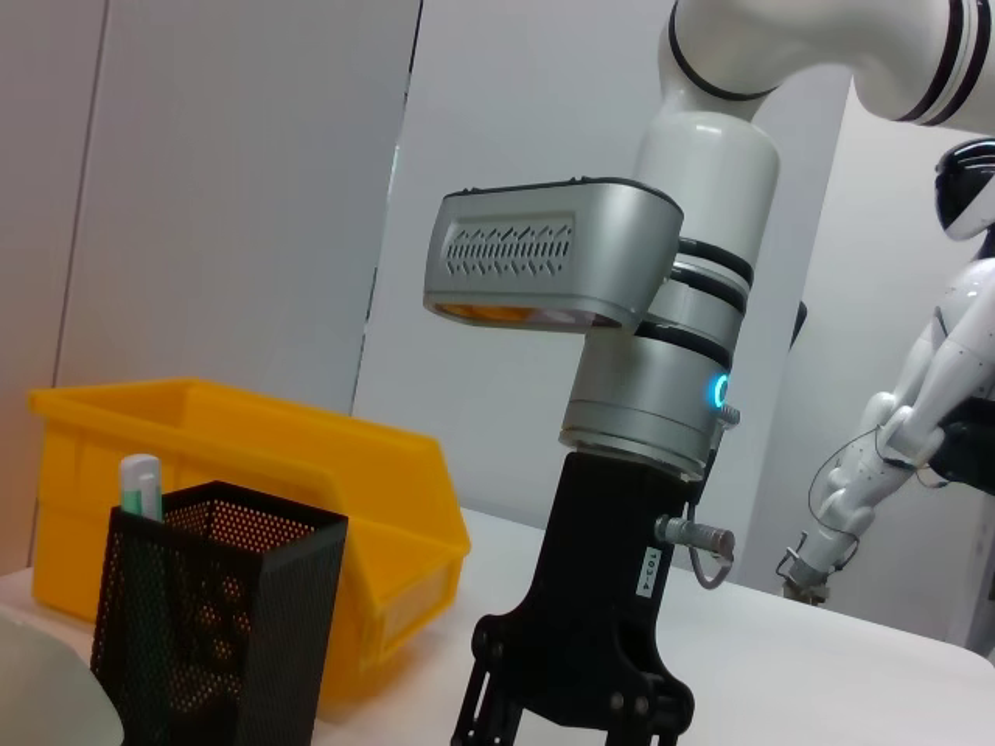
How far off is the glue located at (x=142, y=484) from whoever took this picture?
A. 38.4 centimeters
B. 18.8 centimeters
A
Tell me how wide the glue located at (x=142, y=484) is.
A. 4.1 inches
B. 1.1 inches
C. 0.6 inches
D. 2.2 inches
C
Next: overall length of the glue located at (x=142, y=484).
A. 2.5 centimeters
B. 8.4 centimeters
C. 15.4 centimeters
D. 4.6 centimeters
A
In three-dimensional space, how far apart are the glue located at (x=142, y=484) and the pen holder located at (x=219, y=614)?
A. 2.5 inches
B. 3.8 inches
A
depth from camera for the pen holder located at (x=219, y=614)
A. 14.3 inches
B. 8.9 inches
A
